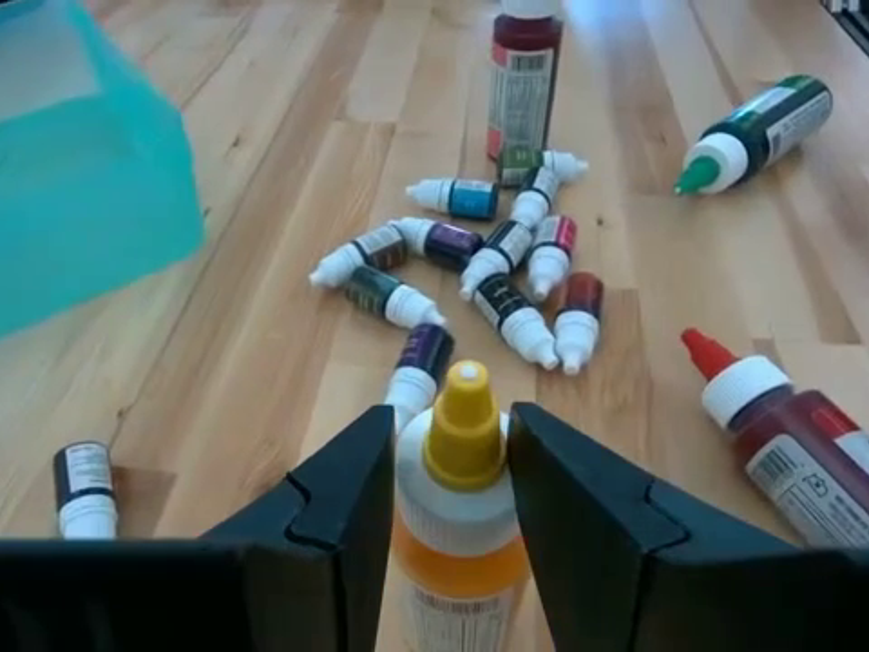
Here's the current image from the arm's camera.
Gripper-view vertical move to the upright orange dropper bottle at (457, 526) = Down.
